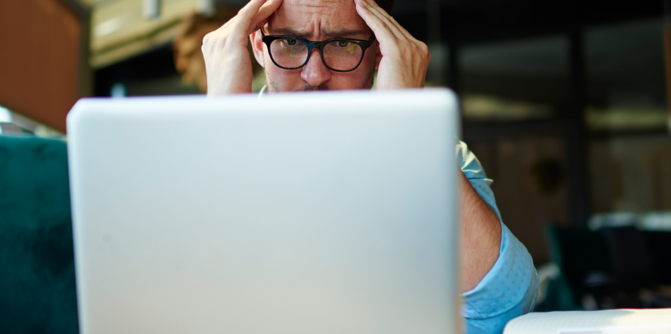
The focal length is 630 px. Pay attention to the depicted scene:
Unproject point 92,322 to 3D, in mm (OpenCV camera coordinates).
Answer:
(-208, 133, 556)

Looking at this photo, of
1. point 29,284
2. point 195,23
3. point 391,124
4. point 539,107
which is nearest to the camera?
point 391,124

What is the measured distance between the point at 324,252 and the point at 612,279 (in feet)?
14.4

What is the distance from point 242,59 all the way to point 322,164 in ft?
2.22

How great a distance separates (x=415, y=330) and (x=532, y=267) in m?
0.57

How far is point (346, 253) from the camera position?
525 mm

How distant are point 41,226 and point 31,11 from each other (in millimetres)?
4269

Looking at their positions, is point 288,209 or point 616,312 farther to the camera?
point 616,312

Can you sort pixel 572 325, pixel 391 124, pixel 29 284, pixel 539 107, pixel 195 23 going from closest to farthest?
1. pixel 391 124
2. pixel 572 325
3. pixel 29 284
4. pixel 195 23
5. pixel 539 107

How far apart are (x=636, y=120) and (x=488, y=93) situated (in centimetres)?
160

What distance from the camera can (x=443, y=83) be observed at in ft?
23.1

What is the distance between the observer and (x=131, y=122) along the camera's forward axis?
1.79 feet

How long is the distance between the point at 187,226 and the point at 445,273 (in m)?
0.22

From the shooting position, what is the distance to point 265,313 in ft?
1.76

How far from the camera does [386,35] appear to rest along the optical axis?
1.19 metres

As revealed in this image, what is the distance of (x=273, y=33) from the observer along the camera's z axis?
135cm

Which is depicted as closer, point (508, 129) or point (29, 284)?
point (29, 284)

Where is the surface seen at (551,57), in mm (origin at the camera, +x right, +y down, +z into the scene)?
(2378, -1206, 6815)

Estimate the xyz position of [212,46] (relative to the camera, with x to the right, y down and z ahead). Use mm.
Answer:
(-234, -229, 1205)

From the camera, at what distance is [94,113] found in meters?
0.54

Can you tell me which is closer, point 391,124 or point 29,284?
point 391,124

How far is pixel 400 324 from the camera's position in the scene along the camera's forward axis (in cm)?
52

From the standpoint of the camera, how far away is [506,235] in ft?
3.29
